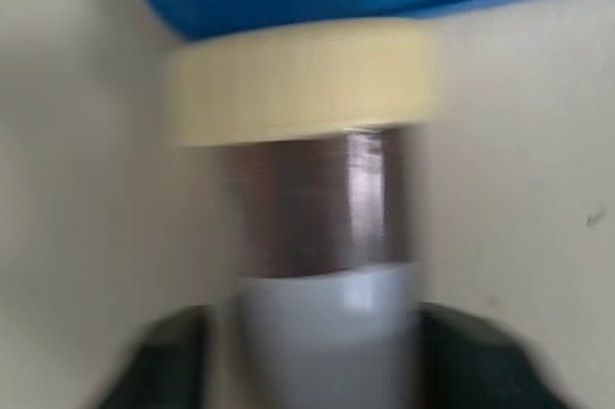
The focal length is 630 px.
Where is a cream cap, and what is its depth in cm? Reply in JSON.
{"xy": [312, 79], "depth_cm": 7.5}
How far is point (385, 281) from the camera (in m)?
0.08
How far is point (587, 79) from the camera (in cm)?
9.4
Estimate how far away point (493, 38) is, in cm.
9.2
